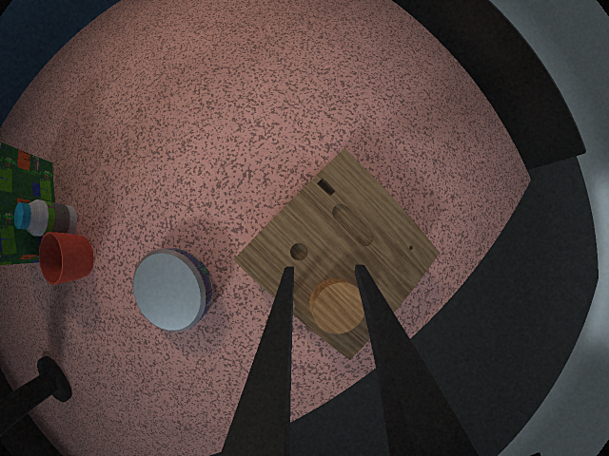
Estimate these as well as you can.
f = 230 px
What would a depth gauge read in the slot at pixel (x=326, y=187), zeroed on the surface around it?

approximately 1.0 cm

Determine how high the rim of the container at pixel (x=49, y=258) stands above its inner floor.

approximately 5.7 cm

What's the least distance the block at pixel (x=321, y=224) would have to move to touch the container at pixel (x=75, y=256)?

approximately 20.5 cm

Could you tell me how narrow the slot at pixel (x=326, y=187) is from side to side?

approximately 0.7 cm

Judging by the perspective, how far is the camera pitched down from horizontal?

approximately 83 deg

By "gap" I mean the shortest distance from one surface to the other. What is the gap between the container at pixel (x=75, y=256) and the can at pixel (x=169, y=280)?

approximately 9.1 cm

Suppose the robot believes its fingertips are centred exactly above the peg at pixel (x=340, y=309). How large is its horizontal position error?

approximately 4.4 cm

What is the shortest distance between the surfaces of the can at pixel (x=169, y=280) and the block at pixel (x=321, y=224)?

approximately 4.0 cm

